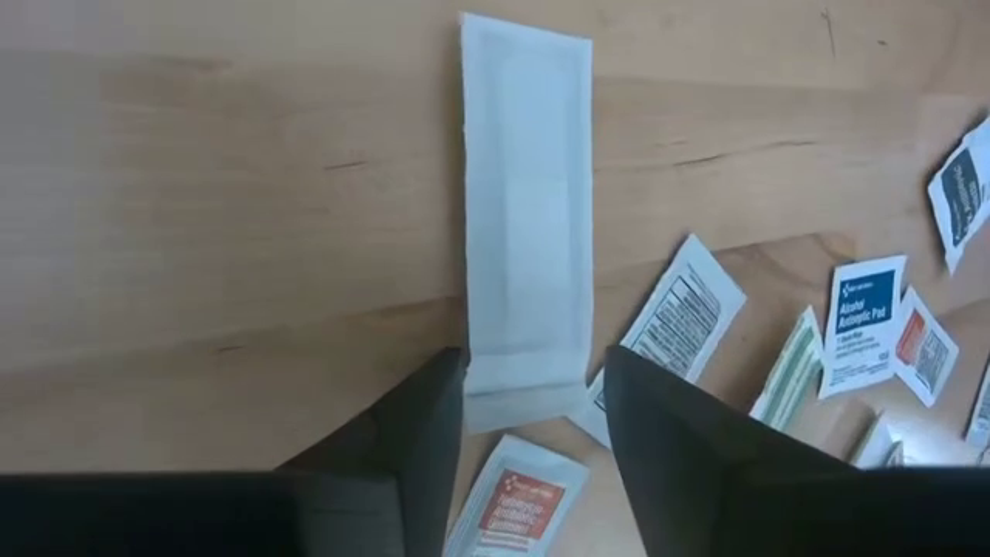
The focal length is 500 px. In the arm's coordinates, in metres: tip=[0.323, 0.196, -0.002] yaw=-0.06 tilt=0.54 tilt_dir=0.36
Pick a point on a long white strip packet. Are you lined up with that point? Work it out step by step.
Long white strip packet: at (526, 201)
Going straight down, the gripper lands at: (524, 358)
Offset right in the image ≈ 0.000 m
Offset up in the image ≈ 0.035 m
Image right, in the arm's axes = (cos(yaw), sin(yaw)) = (cos(-0.06), sin(-0.06)) = (0.998, -0.060)
Image up, in the arm's axes = (-sin(yaw), cos(yaw)) = (0.060, 0.998)
Move = offset right * image right + offset up * image up = 0.000 * (0.998, -0.060) + 0.035 * (0.060, 0.998) = (0.002, 0.035) m
Goal = tip + move = (0.323, 0.196) + (0.002, 0.035) = (0.325, 0.231) m
Length of the move = sqrt(0.002^2 + 0.035^2) = 0.035 m
Lined up (within 0.02 m)? 0.035 >= 0.02, so no
